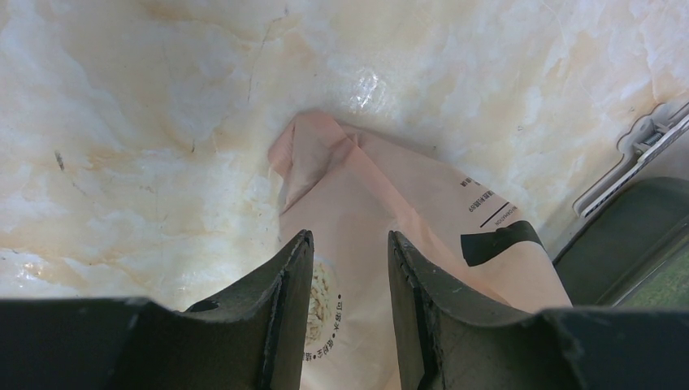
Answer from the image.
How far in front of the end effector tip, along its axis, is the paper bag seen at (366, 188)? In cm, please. Roughly 2.8 cm
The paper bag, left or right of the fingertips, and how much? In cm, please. Right: 0.8 cm
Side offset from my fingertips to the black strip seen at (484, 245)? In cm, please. Right: 6.2 cm
